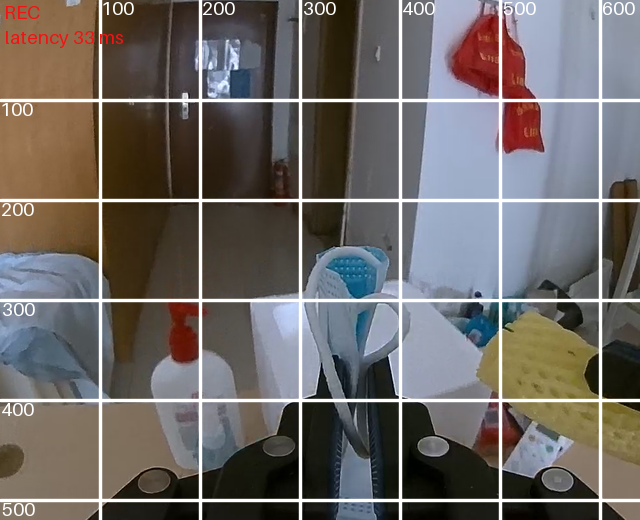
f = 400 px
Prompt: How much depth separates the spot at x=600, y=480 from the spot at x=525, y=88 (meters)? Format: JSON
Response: {"answer_m": 1.09}

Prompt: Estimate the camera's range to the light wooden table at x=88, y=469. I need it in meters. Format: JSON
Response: {"answer_m": 0.35}

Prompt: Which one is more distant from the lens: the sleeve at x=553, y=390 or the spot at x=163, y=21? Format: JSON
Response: {"answer": "spot at x=163, y=21"}

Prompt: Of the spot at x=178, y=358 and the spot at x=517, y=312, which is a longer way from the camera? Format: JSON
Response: {"answer": "spot at x=517, y=312"}

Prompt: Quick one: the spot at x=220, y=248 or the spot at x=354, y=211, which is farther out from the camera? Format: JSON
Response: {"answer": "spot at x=220, y=248"}

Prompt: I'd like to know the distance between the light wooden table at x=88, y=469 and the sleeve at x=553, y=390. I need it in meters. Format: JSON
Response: {"answer_m": 0.46}

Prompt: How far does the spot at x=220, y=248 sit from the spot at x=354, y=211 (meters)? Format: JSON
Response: {"answer_m": 1.11}

